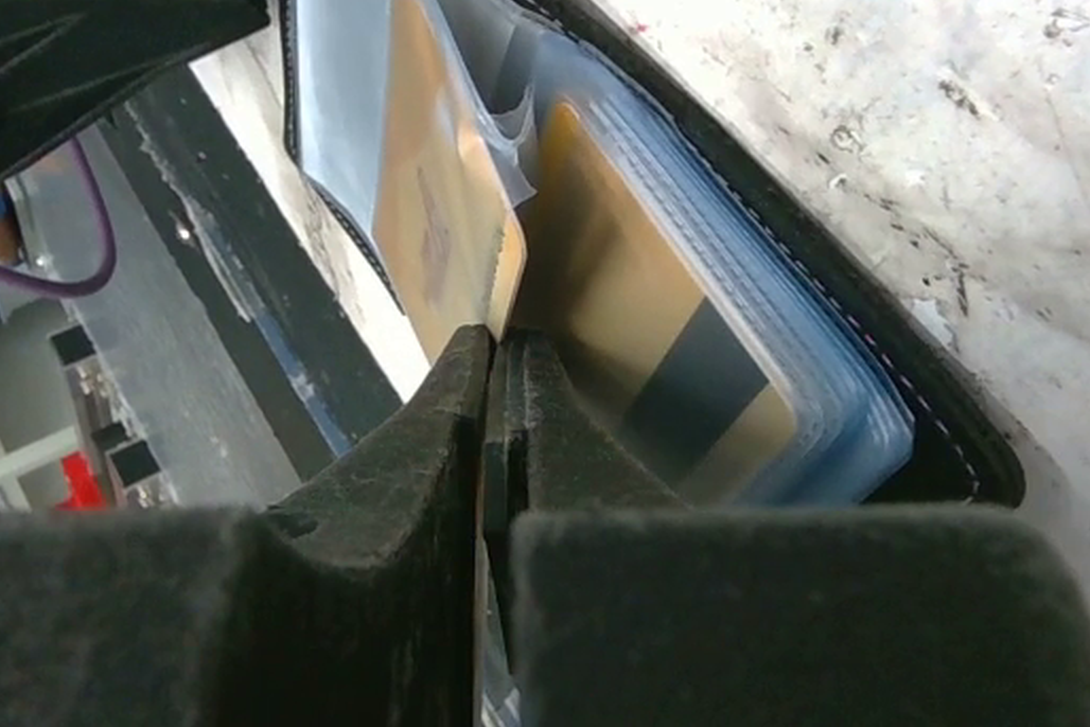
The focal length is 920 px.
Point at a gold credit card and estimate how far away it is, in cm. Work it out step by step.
Position in the image: (666, 371)
Edges: (535, 196), (742, 486)
Size in pixels = √((742 - 535)² + (486 - 196)²) = 356 px
Actual size ≈ 5.1 cm
Depth = focal length × actual size / size in pixels = 920 × 5.1 / 356 = 13.2 cm
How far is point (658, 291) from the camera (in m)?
0.12
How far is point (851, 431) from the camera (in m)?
0.10
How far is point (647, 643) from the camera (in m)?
0.03
